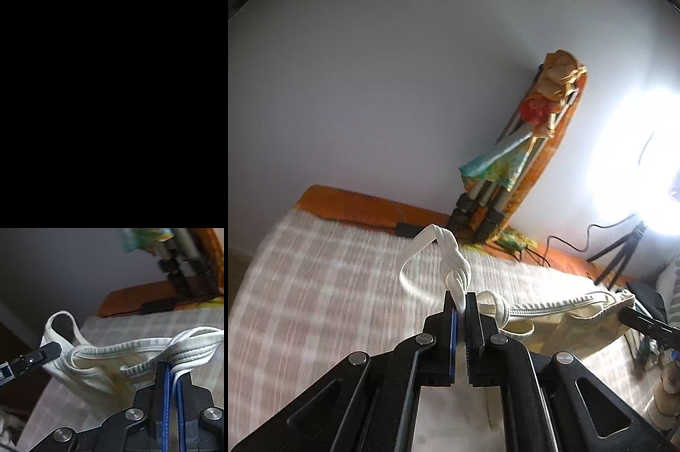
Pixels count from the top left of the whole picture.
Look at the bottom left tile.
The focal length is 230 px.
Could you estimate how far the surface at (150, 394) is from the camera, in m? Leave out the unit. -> 0.096
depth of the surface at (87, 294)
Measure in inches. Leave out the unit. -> 28.8
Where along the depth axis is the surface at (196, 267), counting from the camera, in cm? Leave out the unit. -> 27.3
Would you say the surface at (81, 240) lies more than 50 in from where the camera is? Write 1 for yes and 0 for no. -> 0
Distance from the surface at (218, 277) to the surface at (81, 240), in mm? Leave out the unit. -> 364
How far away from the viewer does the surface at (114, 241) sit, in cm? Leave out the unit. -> 45.4
